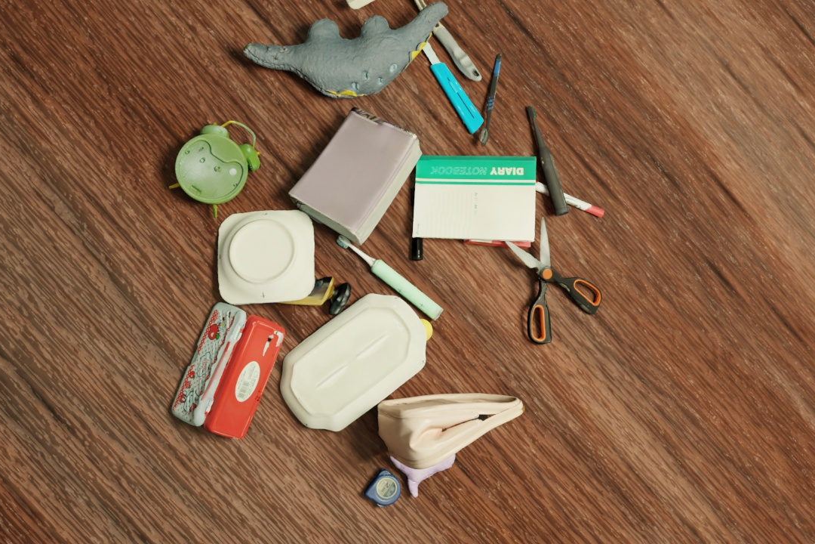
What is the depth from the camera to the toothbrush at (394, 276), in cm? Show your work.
Edge pixels: (338, 236), (440, 316)
Physical span across the line of sight ≈ 22.5 cm
Span in the image = sqrt((440 - 338)^2 + (316 - 236)^2) = 130 px
Focal length ≈ 690 px
Depth = focal length * physical span / span in the image = 690 * 22.5 / 130 = 119.4 cm
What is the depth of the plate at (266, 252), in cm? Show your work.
Edge pixels: (217, 257), (314, 257)
Physical span across the line of sight ≈ 16.2 cm
Span in the image = 314 - 217 = 97 px
Depth = focal length * physical span / span in the image = 690 * 16.2 / 97 = 115.2 cm
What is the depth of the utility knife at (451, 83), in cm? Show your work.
Edge pixels: (424, 46), (479, 128)
Physical span across the line of sight ≈ 18.0 cm
Span in the image = sqrt((479 - 424)^2 + (128 - 46)^2) = 99 px
Depth = focal length * physical span / span in the image = 690 * 18.0 / 99 = 125.5 cm
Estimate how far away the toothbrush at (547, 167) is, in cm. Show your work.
Edge pixels: (529, 106), (563, 215)
Physical span across the line of sight ≈ 20.7 cm
Span in the image = sqrt((563 - 529)^2 + (215 - 106)^2) = 114 px
Depth = focal length * physical span / span in the image = 690 * 20.7 / 114 = 125.3 cm
